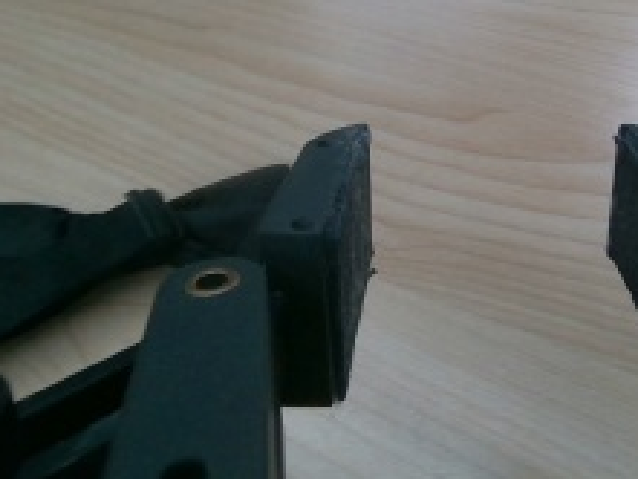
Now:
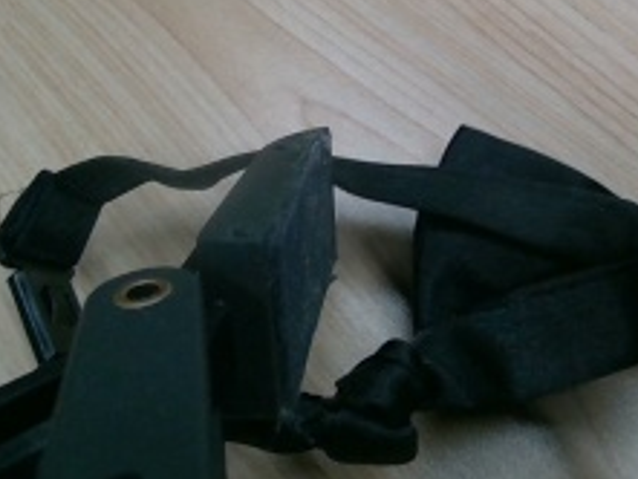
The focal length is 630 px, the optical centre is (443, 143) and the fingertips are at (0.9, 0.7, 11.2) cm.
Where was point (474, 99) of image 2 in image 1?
[25, 183]
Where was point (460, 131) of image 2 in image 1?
out of view
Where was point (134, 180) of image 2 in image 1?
out of view
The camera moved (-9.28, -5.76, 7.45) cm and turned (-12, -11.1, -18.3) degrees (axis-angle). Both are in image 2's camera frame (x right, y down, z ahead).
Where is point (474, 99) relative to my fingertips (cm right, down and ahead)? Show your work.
In image 1: (25, 183)
Lens distortion: small
Without the rotation = (25, 183) rotated by (12, 11.1, 18.3) degrees = (200, -51)
Disparity in x = 200 - 474 = -274 px
Pixels from centre = 200 - 443 = -243 px
Depth = (focal length * move right - pixels from centre * move ahead) / disparity = (630 * (-9.28) - (-243) * 7.45) / (-274) = (-5846.4 - (-1810.35)) / (-274) = -4036.05 / (-274) = 14.7 cm
Right of the camera = (x - centre x) * depth / focal length = (474 - 443) * 14.7 / 630 = 0.7 cm
Down from the camera = (y - centre y) * depth / focal length = (99 - 143) * 14.7 / 630 = -1.0 cm
Offset = (right, down, depth) - fingertips = (0.7, -1.0, 14.7) - (0.9, 0.7, 11.2) = (-0.2, -1.7, 3.5) cm
Between the fingers? no
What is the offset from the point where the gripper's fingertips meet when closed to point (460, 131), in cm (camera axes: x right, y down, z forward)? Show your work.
In image 1: out of view, so can't triangulate
Estimated depth ≈ 12.5 cm
Right of the camera = (x - centre x) * depth / focal length = (460 - 443) * 12.5 / 630 = 0.3 cm
Down from the camera = (y - centre y) * depth / focal length = (131 - 143) * 12.5 / 630 = -0.2 cm
Offset = (right, down, depth) - fingertips = (0.3, -0.2, 12.5) - (0.9, 0.7, 11.2) = (-0.6, -0.9, 1.3) cm
Between the fingers? maybe
